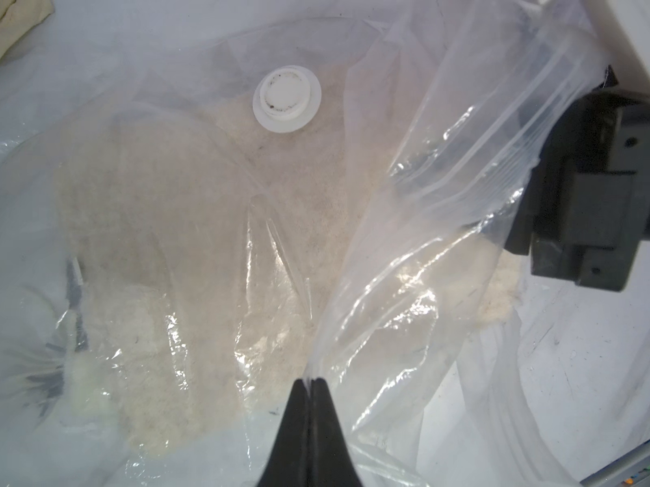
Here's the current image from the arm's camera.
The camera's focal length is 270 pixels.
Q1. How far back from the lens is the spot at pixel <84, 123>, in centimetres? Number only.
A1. 27.0

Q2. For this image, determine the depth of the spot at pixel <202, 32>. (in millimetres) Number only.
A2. 301

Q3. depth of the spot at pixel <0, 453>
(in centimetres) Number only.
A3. 22.7

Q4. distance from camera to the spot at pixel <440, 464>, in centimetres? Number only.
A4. 28.5

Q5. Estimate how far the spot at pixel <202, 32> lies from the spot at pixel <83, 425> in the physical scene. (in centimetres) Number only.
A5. 39.2

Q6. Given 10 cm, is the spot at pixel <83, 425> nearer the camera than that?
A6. no

